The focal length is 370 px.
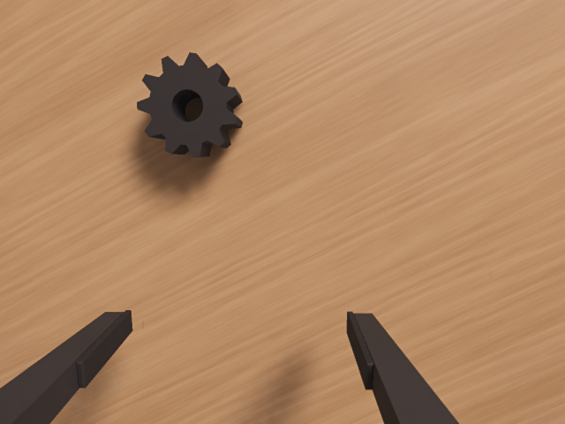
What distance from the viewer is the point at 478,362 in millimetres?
152

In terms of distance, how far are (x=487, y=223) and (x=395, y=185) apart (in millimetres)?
40

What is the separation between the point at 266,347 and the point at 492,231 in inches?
4.01

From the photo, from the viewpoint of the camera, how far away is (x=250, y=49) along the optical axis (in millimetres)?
136

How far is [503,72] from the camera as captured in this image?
13.6 cm

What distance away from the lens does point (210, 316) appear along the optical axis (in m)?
0.150

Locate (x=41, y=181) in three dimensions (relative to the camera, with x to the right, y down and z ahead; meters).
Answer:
(-0.094, -0.012, 0.143)

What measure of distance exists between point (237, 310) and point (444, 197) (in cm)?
9.4

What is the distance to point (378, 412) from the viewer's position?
156 mm

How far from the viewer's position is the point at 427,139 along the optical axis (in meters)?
0.140

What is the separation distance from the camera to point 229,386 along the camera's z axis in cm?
15.5

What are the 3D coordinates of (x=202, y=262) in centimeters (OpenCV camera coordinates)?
(-3.2, 2.0, 14.7)

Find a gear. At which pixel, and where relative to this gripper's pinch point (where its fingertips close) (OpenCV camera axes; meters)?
[178, 96], offset (-0.021, -0.076, 0.003)

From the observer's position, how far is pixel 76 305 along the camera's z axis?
0.150 metres

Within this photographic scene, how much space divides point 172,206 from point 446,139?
109mm
